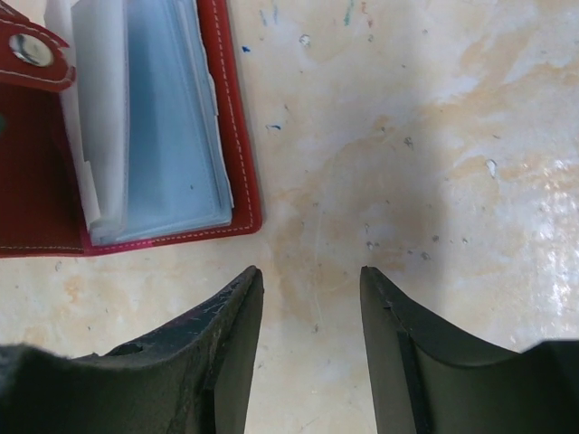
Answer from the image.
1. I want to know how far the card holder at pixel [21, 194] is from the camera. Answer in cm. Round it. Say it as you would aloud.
thirteen centimetres
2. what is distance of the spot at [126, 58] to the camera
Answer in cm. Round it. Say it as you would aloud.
fifteen centimetres
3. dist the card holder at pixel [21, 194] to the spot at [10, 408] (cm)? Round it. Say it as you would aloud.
eleven centimetres
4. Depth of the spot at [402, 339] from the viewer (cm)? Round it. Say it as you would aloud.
eight centimetres
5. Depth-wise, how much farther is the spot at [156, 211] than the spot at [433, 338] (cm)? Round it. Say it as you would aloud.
nine centimetres
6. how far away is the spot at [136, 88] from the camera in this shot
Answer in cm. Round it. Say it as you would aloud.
sixteen centimetres
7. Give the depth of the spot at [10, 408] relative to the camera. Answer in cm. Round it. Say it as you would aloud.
three centimetres
